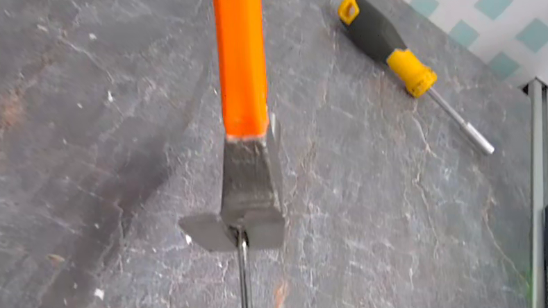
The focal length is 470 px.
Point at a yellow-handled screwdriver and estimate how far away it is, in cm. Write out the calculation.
Location: (369, 29)
Opposite edges: (341, 2), (492, 153)
Span in the image = √((492 - 341)² + (153 - 2)²) = 214 px
True span ≈ 18.3 cm
Distance = focal length × true span / span in the image = 470 × 18.3 / 214 = 40.2 cm
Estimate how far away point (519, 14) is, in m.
0.536
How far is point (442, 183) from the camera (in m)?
0.369
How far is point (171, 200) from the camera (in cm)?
25.5
